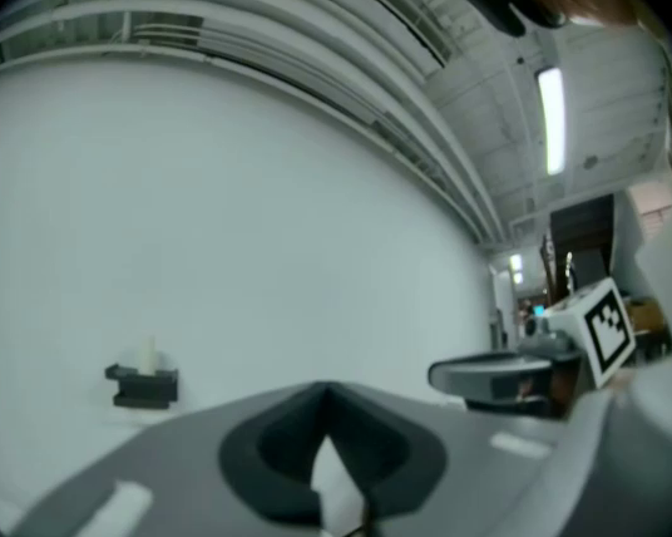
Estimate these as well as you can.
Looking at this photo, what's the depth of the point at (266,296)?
576 mm.
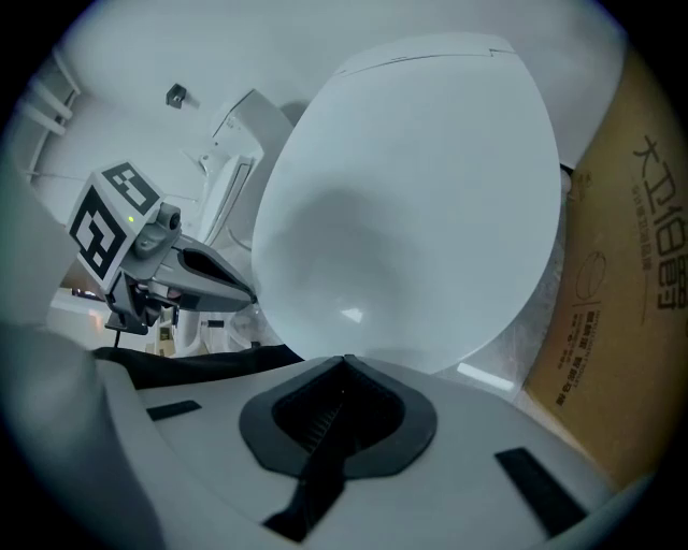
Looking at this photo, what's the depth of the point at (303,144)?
198 mm.
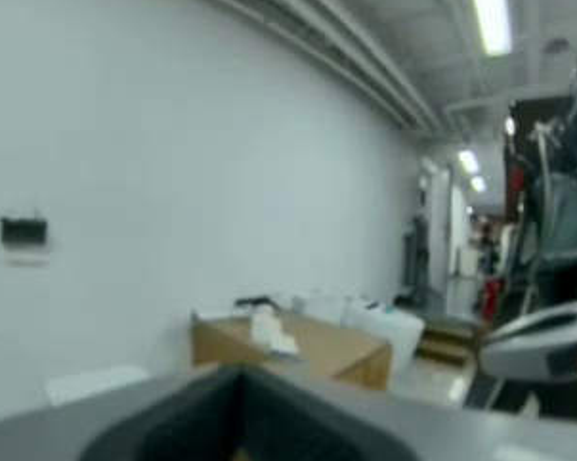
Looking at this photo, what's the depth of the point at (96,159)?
999 mm.
